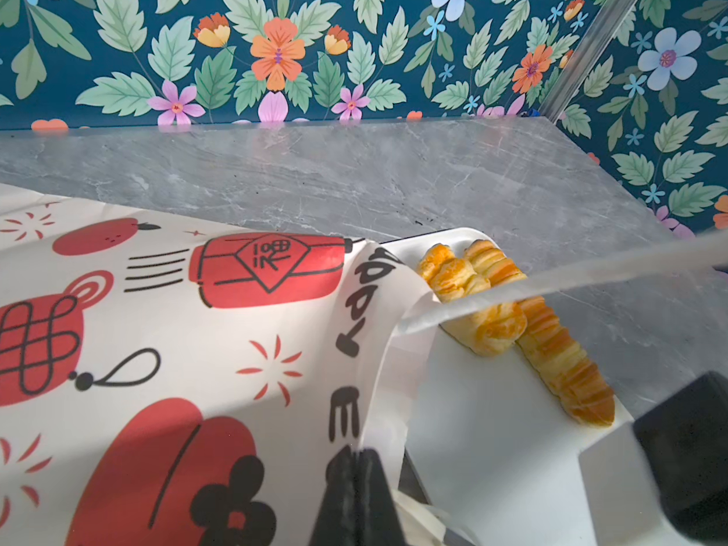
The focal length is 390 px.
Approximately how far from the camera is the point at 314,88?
0.538 meters

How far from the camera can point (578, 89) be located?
30.39 inches

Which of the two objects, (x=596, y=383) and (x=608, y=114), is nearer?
(x=596, y=383)

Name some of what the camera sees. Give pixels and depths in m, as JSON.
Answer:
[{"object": "paper bag", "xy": [127, 350], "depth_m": 0.142}]

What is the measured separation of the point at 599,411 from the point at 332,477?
34.7 cm

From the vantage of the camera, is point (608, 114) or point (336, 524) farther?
point (608, 114)

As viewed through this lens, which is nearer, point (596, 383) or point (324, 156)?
point (596, 383)

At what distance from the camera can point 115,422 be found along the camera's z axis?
0.422ft

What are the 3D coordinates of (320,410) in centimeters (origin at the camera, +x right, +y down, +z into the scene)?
(-1.3, 3.8, 11.8)

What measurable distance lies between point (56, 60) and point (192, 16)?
0.457ft

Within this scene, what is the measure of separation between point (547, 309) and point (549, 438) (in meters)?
0.113

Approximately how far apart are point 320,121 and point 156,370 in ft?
1.657

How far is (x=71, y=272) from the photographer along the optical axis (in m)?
0.170

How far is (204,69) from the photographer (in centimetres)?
45.2

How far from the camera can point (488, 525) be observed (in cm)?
29.0

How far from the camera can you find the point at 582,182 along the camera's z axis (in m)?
0.657

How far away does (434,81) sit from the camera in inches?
24.76

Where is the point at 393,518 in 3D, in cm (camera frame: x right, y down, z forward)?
(0.5, 4.2, 7.4)
